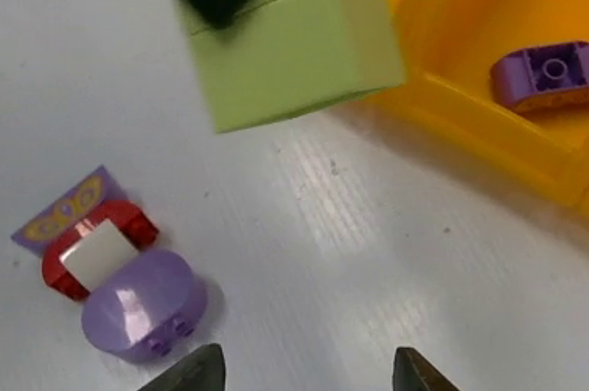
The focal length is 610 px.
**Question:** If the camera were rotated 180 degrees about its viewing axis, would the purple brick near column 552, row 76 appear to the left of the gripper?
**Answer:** yes

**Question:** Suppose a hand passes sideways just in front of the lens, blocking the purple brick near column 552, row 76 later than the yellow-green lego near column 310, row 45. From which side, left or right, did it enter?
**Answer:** left

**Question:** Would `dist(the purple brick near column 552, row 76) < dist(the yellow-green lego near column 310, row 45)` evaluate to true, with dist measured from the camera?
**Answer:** no

